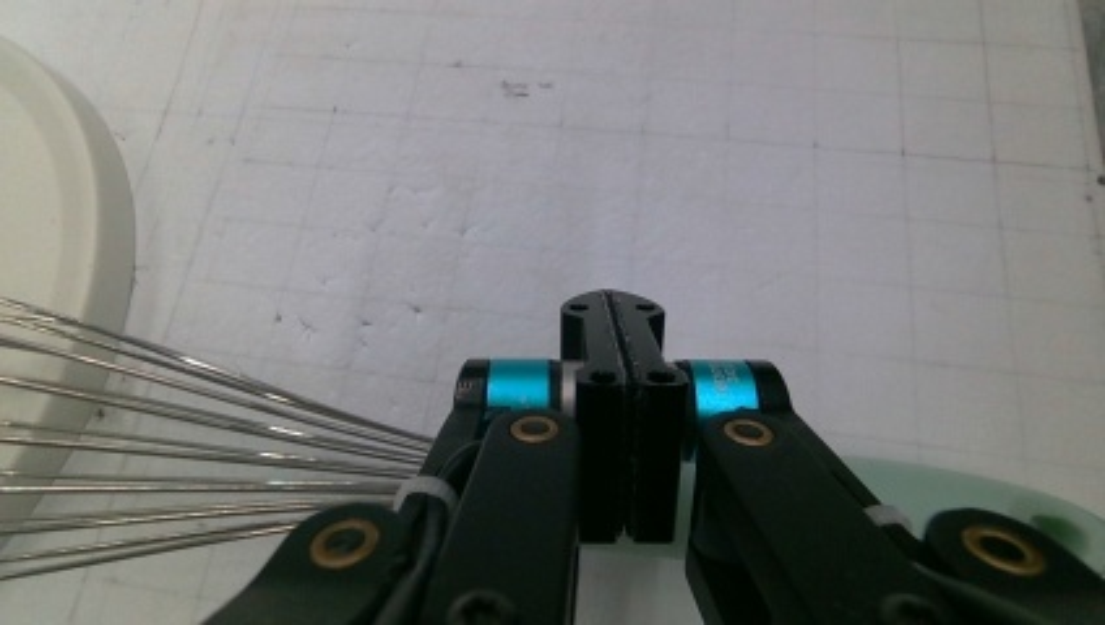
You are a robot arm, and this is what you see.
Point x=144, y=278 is 0.0 centimetres above the table.
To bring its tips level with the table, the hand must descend 3.2 centimetres.
